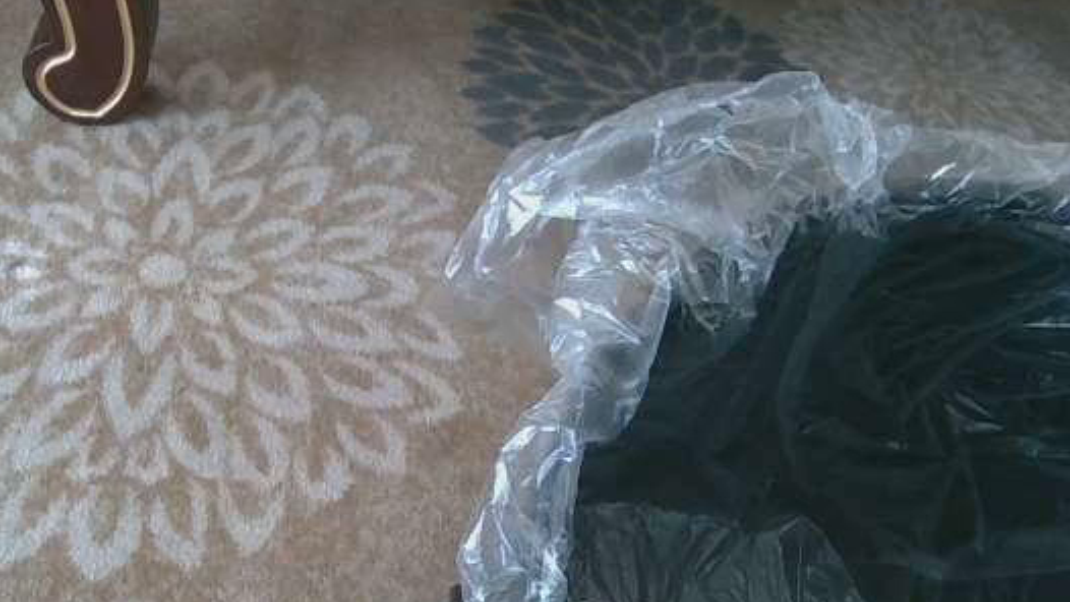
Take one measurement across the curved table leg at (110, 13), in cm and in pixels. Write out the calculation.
Actual size ~ 7.6 cm
Edge pixels: (41, 19), (155, 10)
Apparent size = sqrt((155 - 41)**2 + (19 - 10)**2) = 114 px
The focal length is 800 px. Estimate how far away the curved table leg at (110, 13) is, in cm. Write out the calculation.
Distance = focal length * actual size / apparent size = 800 * 7.6 / 114 = 53.3 cm
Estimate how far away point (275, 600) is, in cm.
45.4
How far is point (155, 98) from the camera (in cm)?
63.8
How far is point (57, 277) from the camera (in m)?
0.54
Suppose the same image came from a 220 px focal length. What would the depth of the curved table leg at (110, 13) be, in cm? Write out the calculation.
Distance = focal length * actual size / apparent size = 220 * 7.6 / 114 = 14.7 cm
